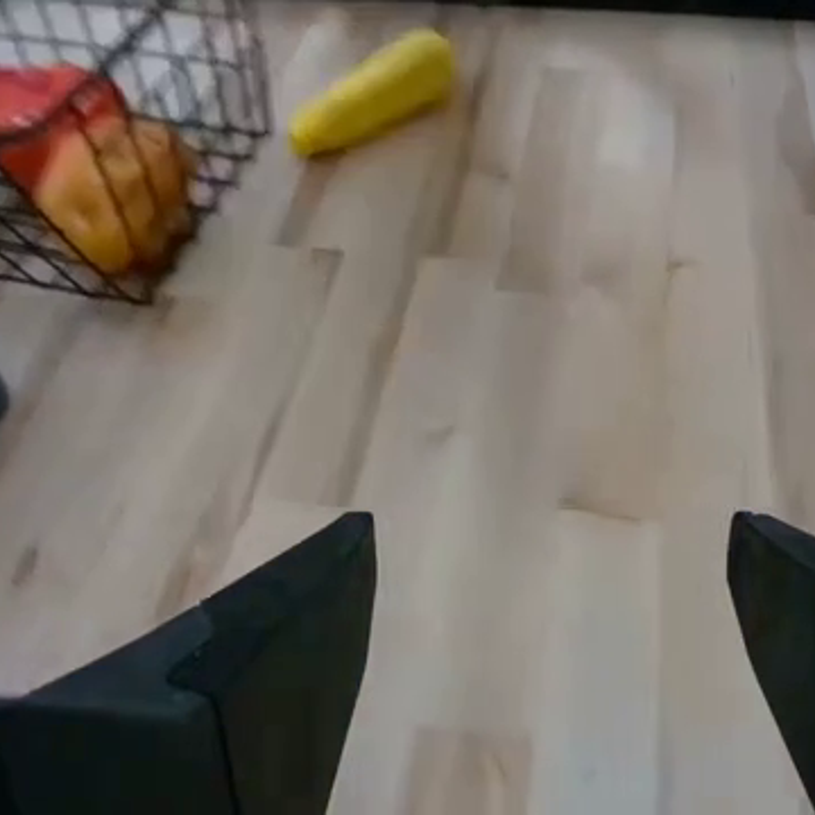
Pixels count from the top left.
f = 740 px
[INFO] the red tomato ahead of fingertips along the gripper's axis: 33 centimeters
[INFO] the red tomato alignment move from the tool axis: 27 centimeters left, then 8 centimeters up
